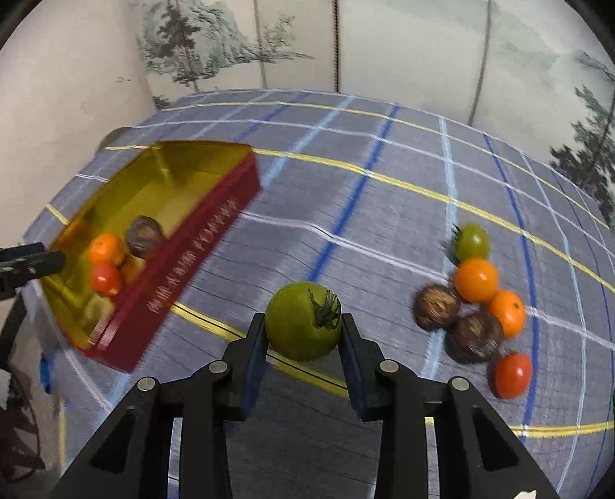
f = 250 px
Prompt: How far into the scene is point (208, 326), counting from the camera?
[A] 9 centimeters
[B] 16 centimeters
[C] 5 centimeters
[D] 27 centimeters
Response: B

Prompt: In this picture, how far from the camera is point (426, 238)?
[A] 11 centimeters
[B] 38 centimeters
[C] 6 centimeters
[D] 21 centimeters
Response: D

Prompt: Report the depth value at point (422, 137).
[A] 35 centimeters
[B] 68 centimeters
[C] 133 centimeters
[D] 260 centimeters
Response: A

Prompt: the depth at point (148, 301)?
[A] 14 centimeters
[B] 7 centimeters
Response: A

Prompt: Estimate depth: point (491, 387).
[A] 6 centimeters
[B] 12 centimeters
Response: B

Prompt: Depth of point (154, 360) from the viewer?
[A] 25 centimeters
[B] 14 centimeters
Response: B

Prompt: What's the camera depth reading for point (456, 131)?
[A] 18 centimeters
[B] 38 centimeters
[C] 9 centimeters
[D] 4 centimeters
Response: B

